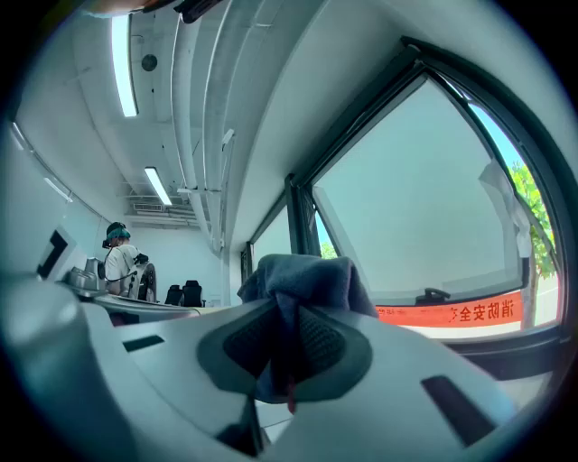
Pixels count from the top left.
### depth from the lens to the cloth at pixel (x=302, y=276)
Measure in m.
0.100

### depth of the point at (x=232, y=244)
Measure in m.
2.325

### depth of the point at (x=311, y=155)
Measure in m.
0.627

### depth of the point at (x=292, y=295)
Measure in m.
0.101

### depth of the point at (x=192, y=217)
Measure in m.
3.264

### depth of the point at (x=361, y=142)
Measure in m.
0.520

